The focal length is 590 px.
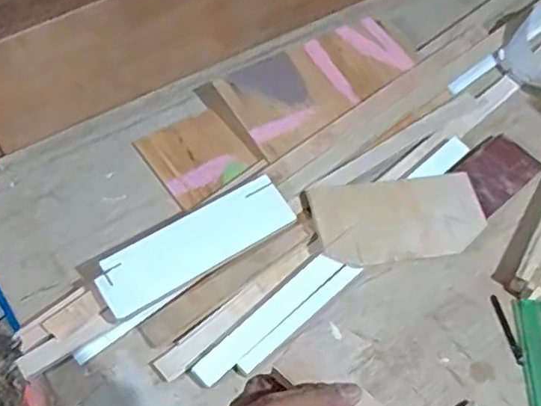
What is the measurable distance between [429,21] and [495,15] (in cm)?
13.9

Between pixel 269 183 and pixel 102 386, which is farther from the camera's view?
pixel 269 183

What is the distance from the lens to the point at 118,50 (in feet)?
4.605

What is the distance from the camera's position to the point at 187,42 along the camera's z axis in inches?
58.63

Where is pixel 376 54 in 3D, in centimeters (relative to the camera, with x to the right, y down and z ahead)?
(18.1, -25.3, 104.0)

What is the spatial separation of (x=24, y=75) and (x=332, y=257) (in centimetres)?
88.5

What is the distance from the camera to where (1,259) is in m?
0.811

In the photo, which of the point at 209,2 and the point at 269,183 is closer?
the point at 269,183

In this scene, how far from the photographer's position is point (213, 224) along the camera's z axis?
81.2cm

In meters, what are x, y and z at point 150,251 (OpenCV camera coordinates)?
(-0.157, 0.064, 0.767)

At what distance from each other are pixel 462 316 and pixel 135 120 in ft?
1.902

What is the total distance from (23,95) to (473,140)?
3.188ft

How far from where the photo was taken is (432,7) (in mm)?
1144

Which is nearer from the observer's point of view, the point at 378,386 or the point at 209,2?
the point at 378,386

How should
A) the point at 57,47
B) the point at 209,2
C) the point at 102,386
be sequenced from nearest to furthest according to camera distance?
the point at 102,386
the point at 57,47
the point at 209,2

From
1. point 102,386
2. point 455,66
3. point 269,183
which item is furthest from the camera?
point 455,66

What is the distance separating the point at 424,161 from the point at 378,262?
20.9 centimetres

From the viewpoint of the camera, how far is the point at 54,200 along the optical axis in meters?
0.876

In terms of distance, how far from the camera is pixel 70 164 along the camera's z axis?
2.951 ft

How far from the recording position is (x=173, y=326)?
764mm

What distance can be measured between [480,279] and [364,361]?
21.2cm

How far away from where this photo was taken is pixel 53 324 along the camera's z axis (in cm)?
74.1

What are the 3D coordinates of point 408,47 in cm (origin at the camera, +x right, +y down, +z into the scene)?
(24.1, -27.3, 107.3)
